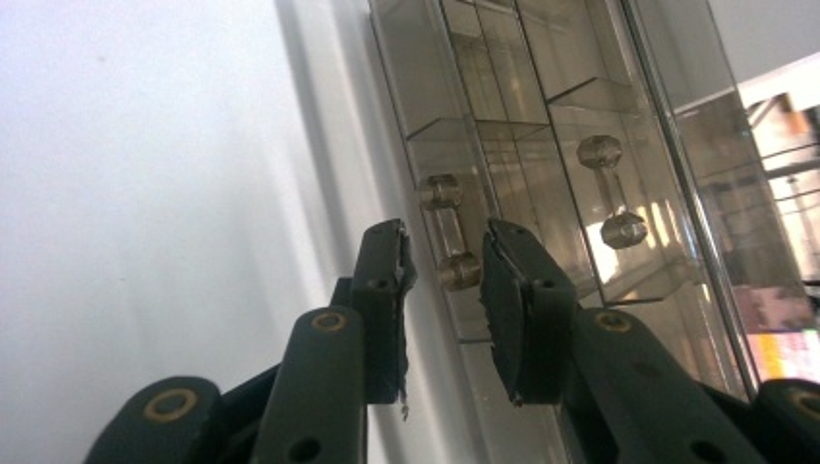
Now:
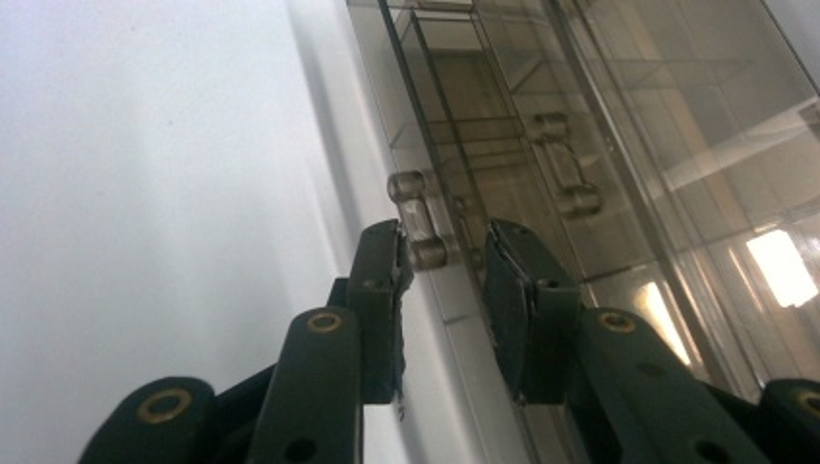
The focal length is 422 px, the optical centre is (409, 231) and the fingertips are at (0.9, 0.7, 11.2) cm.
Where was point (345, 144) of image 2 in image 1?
[326, 119]
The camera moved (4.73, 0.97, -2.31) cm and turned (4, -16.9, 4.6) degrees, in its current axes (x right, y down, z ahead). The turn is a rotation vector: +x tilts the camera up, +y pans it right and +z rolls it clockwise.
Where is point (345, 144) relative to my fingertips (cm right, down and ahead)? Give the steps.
Same point in image 1: (326, 119)
Lens distortion: small
Without the rotation = (326, 119) rotated by (-4, 16.9, -4.6) degrees = (445, 154)
Disparity in x = 445 - 345 = 100 px
Pixels from centre = 445 - 409 = 36 px
Depth = (focal length * move right - pixels from centre * move ahead) / disparity = (422 * 4.73 - 36 * (-2.31)) / 100 = (1996.06 - (-83.16)) / 100 = 2079.22 / 100 = 20.8 cm
Right of the camera = (x - centre x) * depth / focal length = (345 - 409) * 20.8 / 422 = -3.2 cm
Down from the camera = (y - centre y) * depth / focal length = (144 - 231) * 20.8 / 422 = -4.3 cm
From the fingertips = (right, down, depth) - fingertips = (-3.2, -4.3, 20.8) - (0.9, 0.7, 11.2) = (-4.1, -5.0, 9.6) cm
Between the fingers? no
